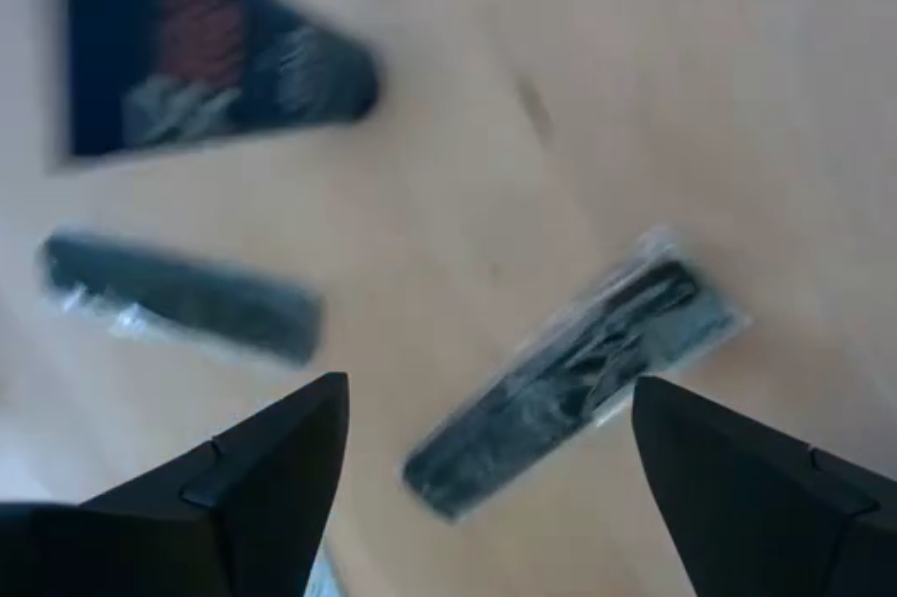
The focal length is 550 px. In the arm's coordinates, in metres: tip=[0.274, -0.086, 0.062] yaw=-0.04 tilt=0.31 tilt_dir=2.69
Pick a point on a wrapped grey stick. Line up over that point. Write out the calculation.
Wrapped grey stick: pixel (570, 391)
Going straight down, the gripper lands at: (535, 313)
Offset right in the image ≈ 0.011 m
Offset up in the image ≈ -0.027 m
Image right, in the arm's axes = (cos(yaw), sin(yaw)) = (cos(-0.04), sin(-0.04)) = (0.999, -0.040)
Image up, in the arm's axes = (-sin(yaw), cos(yaw)) = (0.040, 0.999)
Move = offset right * image right + offset up * image up = 0.011 * (0.999, -0.040) + (-0.027) * (0.040, 0.999) = (0.010, -0.027) m
Goal = tip + move = (0.274, -0.086) + (0.010, -0.027) = (0.284, -0.113) m
Distance to move = sqrt(0.010^2 + (-0.027)^2) = 0.029 m
Lined up before moving (within 0.02 m)? 0.029 >= 0.02, so no
